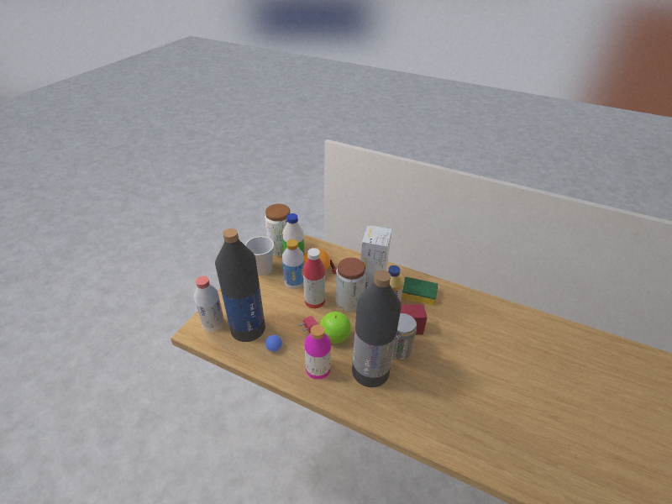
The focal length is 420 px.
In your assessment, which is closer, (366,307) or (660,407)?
(366,307)

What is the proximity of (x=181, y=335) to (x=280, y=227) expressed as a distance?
392 mm

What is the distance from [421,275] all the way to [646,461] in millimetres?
643

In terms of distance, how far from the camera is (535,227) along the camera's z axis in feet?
4.547

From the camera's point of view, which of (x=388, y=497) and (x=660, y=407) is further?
(x=388, y=497)

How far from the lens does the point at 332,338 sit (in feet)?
3.309

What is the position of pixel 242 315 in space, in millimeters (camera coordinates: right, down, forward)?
(-218, 148, 981)

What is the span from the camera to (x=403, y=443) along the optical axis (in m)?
0.863

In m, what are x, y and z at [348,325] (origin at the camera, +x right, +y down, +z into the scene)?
(0.029, 0.178, 1.019)

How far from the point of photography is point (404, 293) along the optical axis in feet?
3.776

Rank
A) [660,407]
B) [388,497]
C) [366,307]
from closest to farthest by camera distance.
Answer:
[366,307] → [660,407] → [388,497]

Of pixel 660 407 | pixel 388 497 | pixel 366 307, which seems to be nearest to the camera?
pixel 366 307

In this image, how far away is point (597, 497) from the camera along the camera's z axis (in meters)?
0.792

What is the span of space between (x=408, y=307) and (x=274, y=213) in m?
0.462

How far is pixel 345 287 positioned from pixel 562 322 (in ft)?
1.914

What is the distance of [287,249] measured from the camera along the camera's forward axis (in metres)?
1.118

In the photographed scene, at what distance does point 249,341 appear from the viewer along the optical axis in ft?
3.433

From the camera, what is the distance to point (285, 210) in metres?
1.219

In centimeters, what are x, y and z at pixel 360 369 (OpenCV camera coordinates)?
(5.5, 25.8, 92.8)

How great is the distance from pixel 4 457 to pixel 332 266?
1.566 meters

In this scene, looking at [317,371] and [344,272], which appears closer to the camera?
[317,371]

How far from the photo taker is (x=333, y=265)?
1.245 metres

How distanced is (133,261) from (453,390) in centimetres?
218.5
